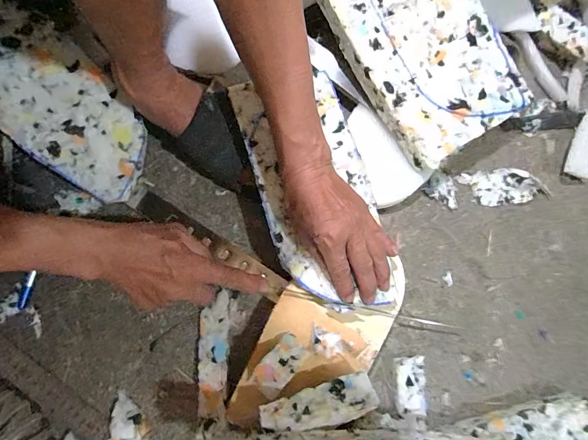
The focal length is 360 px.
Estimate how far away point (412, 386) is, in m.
0.395
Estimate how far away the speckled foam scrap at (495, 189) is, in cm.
46.6
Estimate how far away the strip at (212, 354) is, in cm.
40.6
